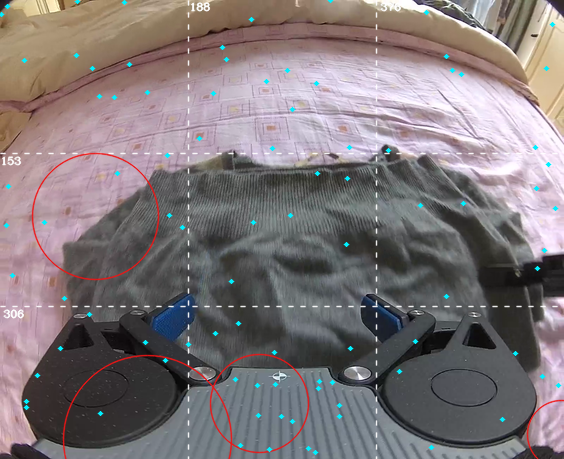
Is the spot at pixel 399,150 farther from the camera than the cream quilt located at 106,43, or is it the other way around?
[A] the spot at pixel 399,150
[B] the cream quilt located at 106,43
[B]
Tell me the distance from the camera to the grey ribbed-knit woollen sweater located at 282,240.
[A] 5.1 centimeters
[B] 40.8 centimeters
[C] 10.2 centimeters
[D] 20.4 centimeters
[D]
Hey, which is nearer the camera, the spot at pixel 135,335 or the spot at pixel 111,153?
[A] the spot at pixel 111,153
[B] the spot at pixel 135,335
[B]
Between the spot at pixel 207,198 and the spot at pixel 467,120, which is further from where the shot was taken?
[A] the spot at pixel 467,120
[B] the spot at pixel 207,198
[A]
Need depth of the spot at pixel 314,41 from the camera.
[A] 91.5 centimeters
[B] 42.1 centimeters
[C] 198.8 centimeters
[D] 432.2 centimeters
[B]
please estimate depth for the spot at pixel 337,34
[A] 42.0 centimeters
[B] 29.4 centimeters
[A]
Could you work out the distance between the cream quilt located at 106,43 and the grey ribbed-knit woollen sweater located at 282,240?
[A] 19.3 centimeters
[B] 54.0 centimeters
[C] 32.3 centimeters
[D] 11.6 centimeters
[B]
